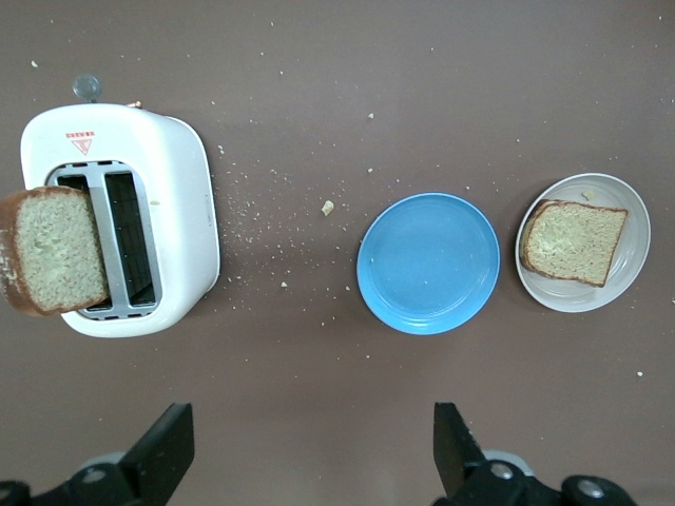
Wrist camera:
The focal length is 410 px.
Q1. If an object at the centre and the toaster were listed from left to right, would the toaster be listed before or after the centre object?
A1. before

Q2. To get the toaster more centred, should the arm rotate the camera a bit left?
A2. yes

